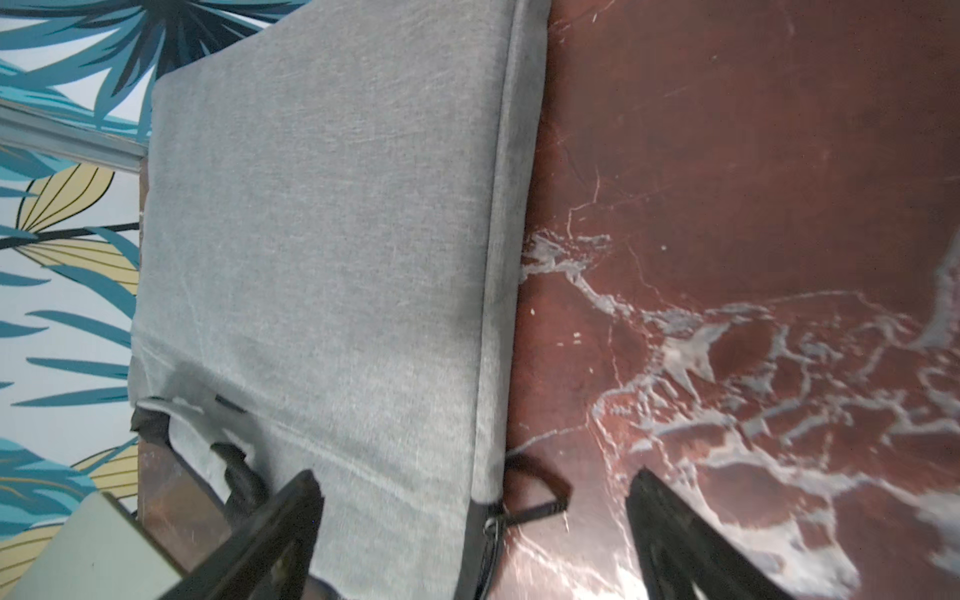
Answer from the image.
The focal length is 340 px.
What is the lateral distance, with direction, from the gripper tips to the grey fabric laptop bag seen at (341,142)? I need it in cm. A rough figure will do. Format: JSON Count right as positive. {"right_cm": -7}
